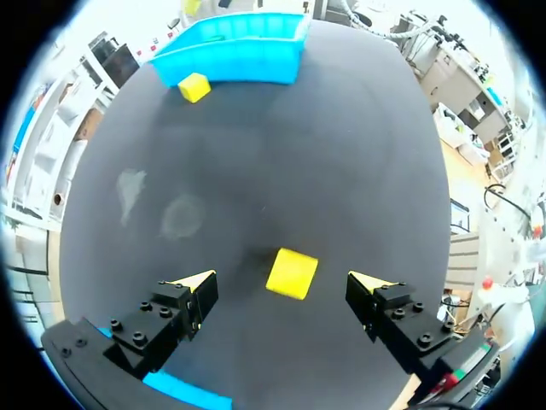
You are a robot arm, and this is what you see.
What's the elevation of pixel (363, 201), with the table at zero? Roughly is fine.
0cm.
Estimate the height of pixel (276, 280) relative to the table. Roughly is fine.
3cm.
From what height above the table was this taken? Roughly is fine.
16cm.
